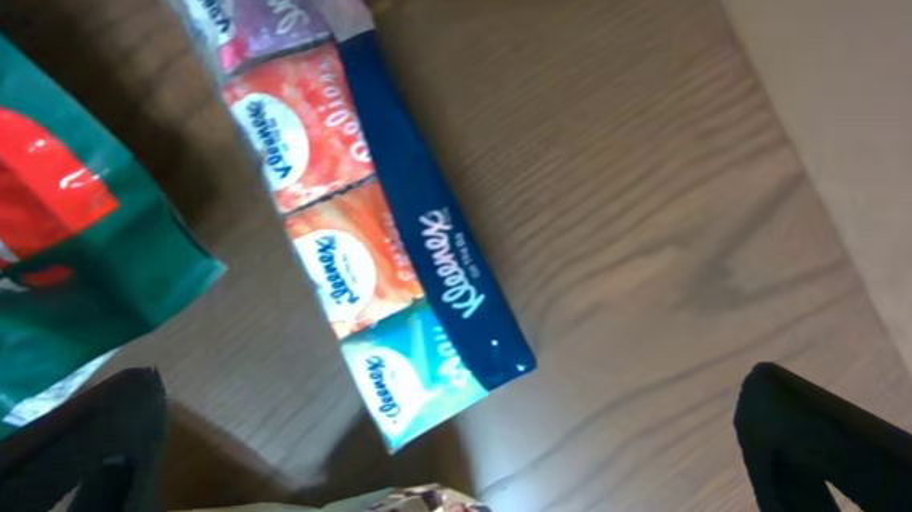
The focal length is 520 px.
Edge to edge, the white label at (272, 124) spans 0.019 m.
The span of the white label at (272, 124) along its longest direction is 0.034 m.
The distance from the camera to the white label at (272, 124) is 0.189 m.
